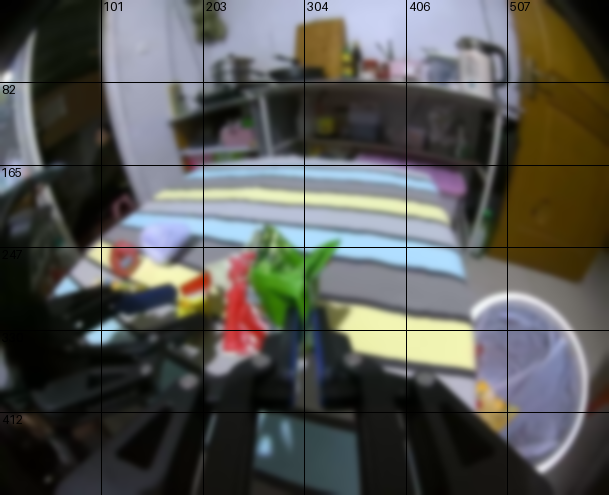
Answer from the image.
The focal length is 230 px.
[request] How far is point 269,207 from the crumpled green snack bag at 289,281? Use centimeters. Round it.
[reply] 24cm
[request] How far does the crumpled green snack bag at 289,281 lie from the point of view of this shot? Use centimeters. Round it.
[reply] 12cm
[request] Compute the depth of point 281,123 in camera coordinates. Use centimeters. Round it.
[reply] 109cm
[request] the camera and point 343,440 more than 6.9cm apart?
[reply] Yes
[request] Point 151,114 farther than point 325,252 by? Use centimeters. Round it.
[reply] 88cm
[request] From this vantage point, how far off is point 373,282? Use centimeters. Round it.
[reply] 21cm
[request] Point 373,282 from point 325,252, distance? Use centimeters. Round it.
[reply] 10cm
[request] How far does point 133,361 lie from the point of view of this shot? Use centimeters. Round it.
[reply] 10cm
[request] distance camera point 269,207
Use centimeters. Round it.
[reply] 34cm
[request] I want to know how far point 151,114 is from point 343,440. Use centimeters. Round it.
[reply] 163cm
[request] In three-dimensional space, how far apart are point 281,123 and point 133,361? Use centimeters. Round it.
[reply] 124cm
